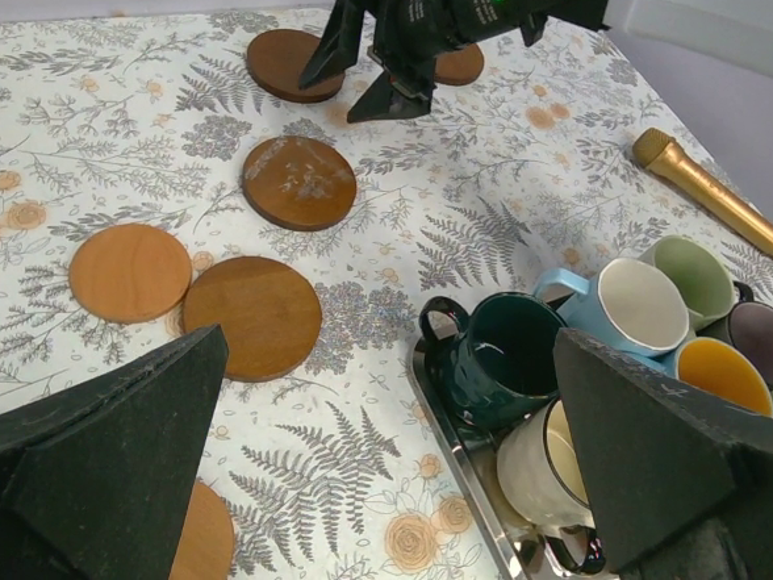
On a round trip from its current spot to the dark green cup near x=502, y=330 and back, does the gripper's return leg head left in the camera view? Answer: Yes
From the camera's perspective, if the gripper moves sideways to knock the dark green cup near x=502, y=330 aside, is the gripper side closest to the dark green cup near x=502, y=330 its right or left? Answer: Right
